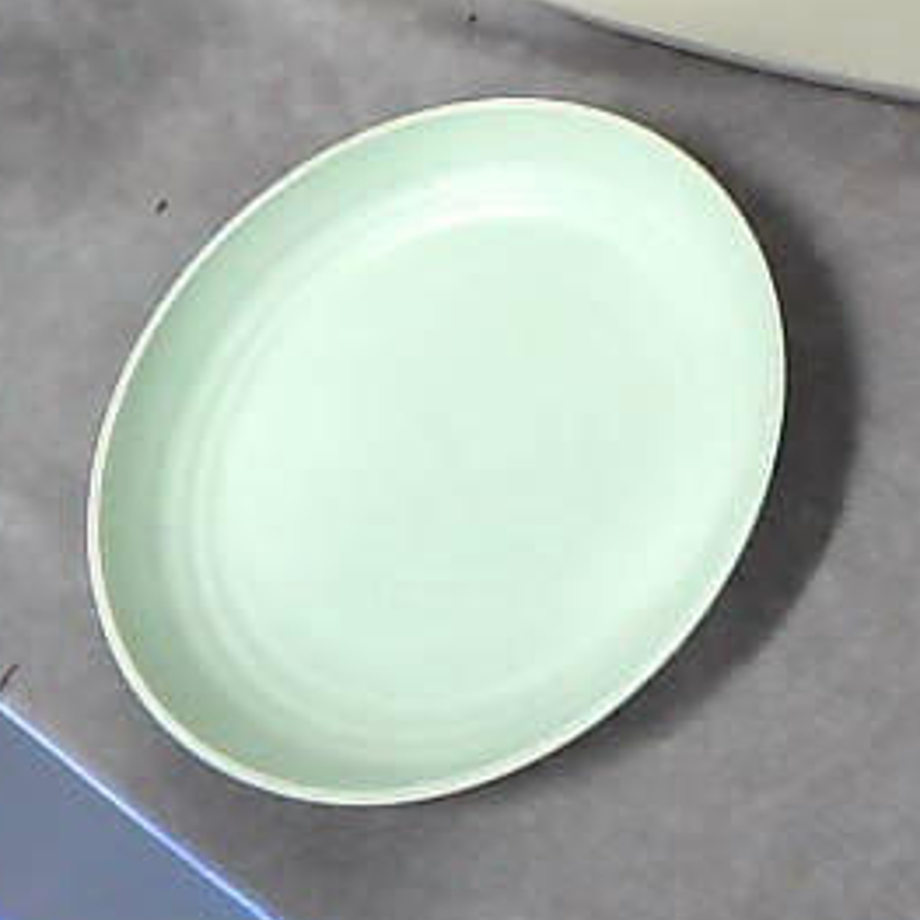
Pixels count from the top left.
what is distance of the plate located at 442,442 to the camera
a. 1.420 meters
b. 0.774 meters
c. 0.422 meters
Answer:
c
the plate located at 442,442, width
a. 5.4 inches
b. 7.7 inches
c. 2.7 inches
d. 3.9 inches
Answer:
b
